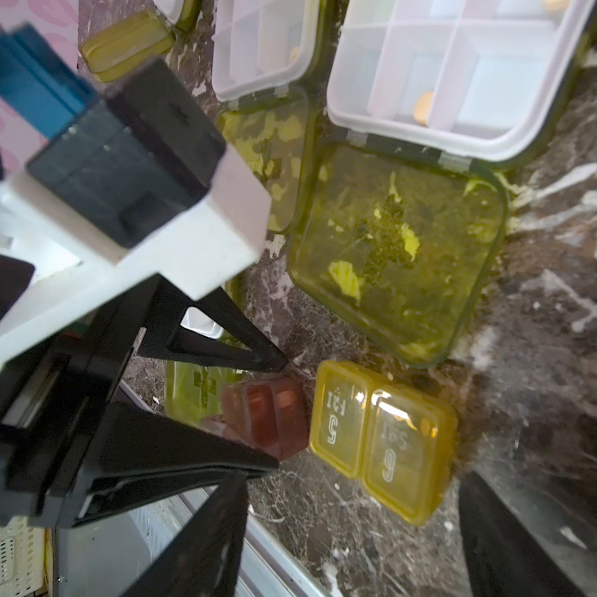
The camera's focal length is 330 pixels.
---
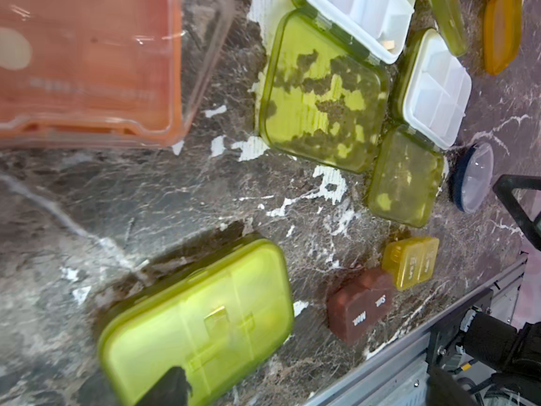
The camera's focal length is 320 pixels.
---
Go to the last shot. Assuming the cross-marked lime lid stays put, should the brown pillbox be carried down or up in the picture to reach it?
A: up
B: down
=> A
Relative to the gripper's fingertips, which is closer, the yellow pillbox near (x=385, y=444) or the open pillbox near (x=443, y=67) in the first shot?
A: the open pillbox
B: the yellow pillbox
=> B
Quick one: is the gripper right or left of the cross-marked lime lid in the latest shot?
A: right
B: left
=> B
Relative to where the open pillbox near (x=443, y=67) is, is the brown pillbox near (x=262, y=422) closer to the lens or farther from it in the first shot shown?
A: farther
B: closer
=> A
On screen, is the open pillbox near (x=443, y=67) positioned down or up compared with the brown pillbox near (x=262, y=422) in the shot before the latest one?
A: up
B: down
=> A
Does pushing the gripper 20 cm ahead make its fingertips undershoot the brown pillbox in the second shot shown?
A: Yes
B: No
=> B
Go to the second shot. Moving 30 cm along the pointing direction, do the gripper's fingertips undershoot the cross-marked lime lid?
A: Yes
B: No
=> B
